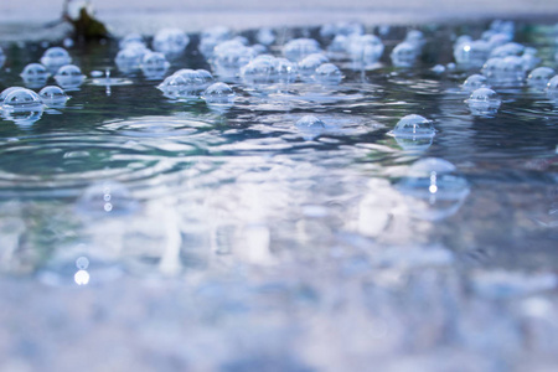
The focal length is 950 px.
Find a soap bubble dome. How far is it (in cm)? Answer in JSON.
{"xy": [433, 189], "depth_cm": 29.4}
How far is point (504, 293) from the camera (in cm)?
23.1
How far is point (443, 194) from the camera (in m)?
0.29
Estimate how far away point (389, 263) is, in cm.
24.4
